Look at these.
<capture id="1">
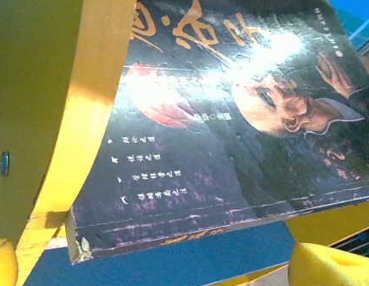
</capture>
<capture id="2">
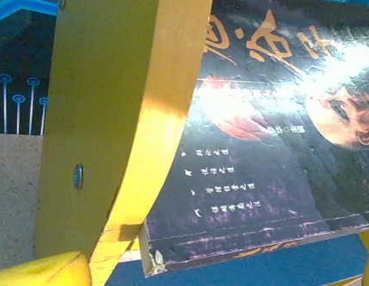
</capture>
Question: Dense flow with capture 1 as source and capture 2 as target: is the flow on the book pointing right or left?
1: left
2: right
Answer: 2

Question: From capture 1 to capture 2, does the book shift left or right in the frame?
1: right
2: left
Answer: 1

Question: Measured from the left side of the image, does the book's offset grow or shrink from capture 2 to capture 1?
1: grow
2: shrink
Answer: 2

